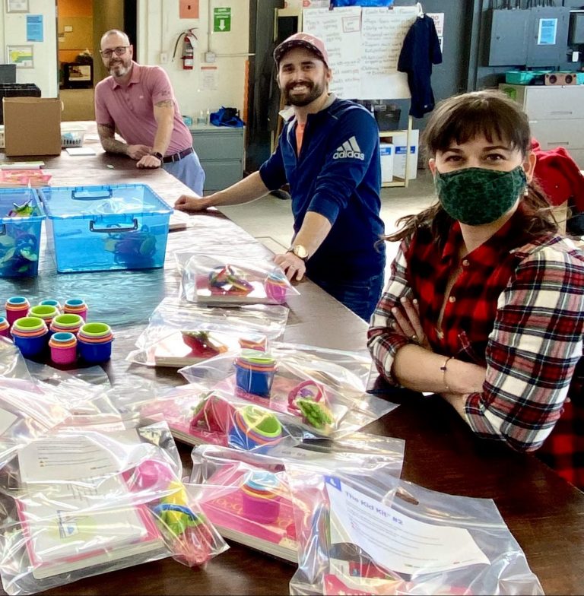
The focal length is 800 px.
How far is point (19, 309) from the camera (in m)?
1.730
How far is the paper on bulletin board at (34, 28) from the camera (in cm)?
660.9
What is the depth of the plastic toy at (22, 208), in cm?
221.7
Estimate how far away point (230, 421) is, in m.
1.312
